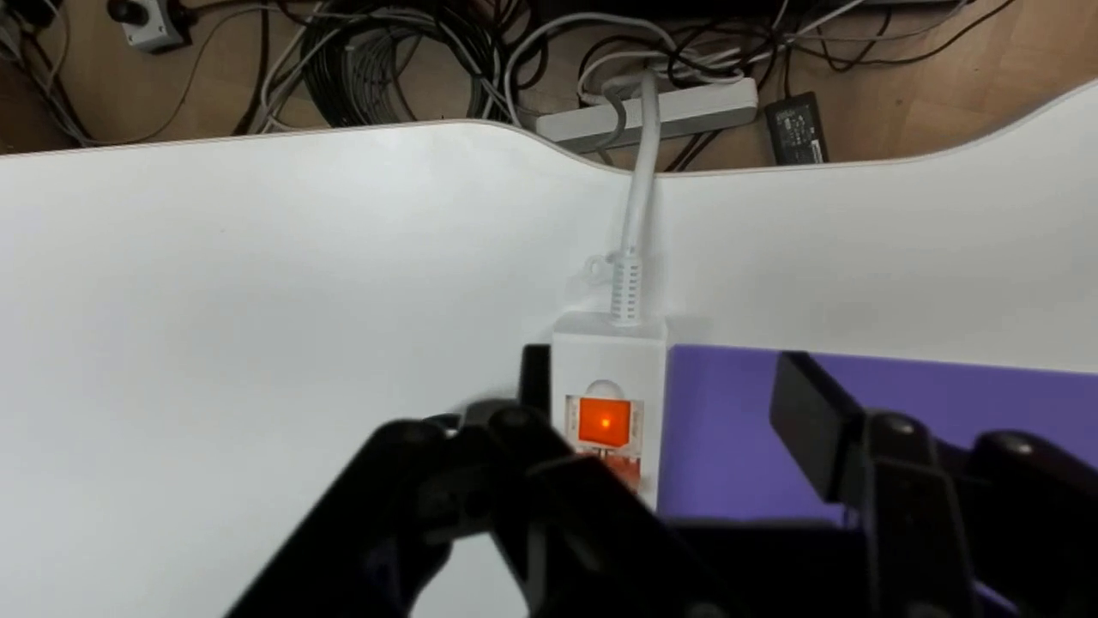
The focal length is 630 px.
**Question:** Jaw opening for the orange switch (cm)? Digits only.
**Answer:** 2.1

